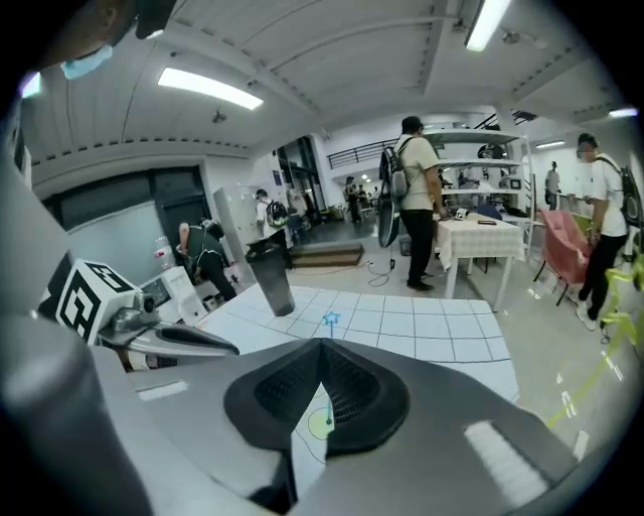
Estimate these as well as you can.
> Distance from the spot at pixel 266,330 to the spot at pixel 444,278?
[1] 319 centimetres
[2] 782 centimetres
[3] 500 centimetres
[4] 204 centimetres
4
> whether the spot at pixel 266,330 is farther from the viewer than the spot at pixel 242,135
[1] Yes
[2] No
2
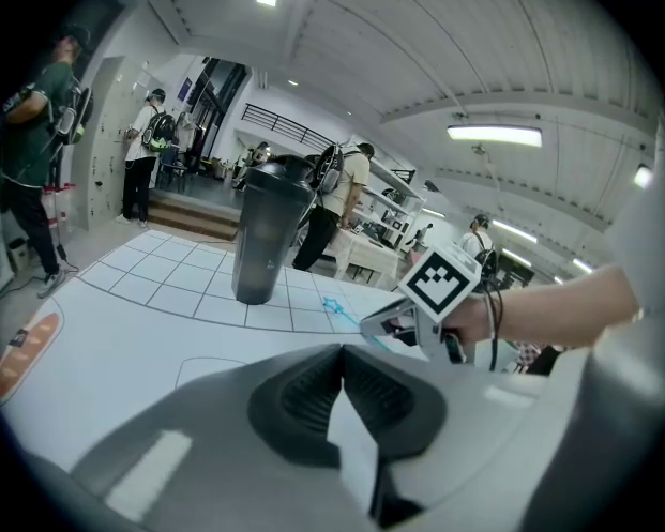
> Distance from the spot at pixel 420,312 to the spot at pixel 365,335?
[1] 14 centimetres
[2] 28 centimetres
1
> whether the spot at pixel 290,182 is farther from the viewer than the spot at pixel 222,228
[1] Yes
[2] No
2
